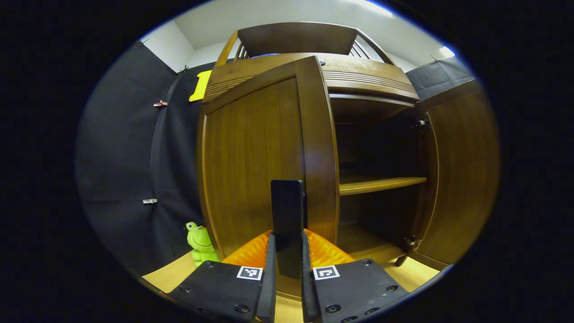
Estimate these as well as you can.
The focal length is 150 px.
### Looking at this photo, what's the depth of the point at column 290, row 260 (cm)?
I'd say 12.5 centimeters.

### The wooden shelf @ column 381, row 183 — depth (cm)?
The camera is 27.6 centimeters from the wooden shelf @ column 381, row 183.

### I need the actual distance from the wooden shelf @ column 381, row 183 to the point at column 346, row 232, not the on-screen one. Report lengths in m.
roughly 0.384 meters

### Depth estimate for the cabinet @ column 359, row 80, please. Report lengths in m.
Depth: 0.252 meters.

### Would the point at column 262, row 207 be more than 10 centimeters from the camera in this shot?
Yep.

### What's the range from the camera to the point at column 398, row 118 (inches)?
Approximately 13.1 inches.

